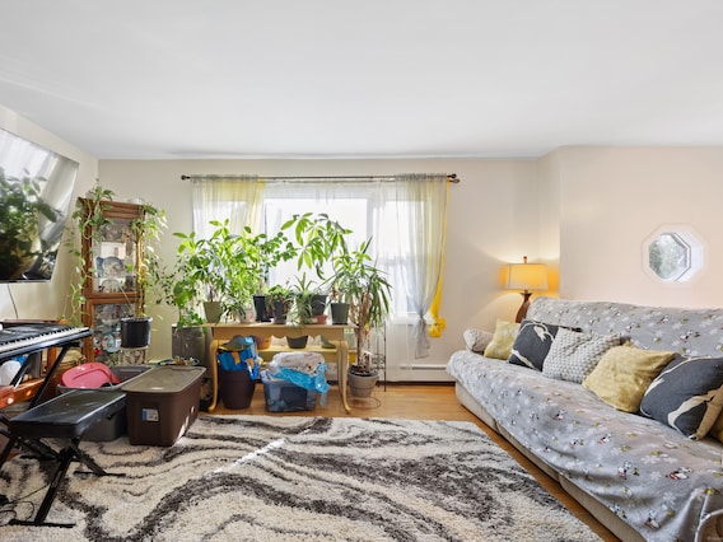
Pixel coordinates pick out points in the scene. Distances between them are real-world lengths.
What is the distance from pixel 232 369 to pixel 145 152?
7.37 ft

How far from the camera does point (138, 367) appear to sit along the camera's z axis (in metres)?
2.67

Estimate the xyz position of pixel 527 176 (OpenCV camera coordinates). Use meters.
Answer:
(1.68, -0.97, 3.77)

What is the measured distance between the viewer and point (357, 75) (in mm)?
2167

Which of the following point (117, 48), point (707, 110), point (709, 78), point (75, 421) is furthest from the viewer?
point (707, 110)

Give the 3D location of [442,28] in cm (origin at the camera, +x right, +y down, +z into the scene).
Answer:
(39, -118, 177)

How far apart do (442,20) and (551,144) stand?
2132 mm

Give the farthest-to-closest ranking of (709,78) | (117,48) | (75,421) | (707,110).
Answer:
(707,110) > (709,78) > (117,48) > (75,421)

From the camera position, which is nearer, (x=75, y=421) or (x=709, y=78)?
(x=75, y=421)

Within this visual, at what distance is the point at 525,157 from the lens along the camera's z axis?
3723 mm

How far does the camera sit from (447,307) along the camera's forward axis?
3.70 meters

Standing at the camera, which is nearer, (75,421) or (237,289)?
(75,421)

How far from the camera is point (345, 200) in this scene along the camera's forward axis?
364cm

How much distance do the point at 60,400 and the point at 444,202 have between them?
10.8 ft

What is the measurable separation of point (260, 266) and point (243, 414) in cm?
120

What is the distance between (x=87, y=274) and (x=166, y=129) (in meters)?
1.37

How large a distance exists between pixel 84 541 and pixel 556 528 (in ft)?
6.25

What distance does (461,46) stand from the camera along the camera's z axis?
191 cm

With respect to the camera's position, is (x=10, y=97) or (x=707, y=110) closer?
(x=10, y=97)

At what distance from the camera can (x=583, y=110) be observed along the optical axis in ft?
8.84

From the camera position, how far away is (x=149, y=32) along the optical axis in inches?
68.0

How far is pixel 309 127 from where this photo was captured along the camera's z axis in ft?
9.49

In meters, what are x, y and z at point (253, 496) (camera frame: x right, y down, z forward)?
(-0.51, 1.07, 1.69)
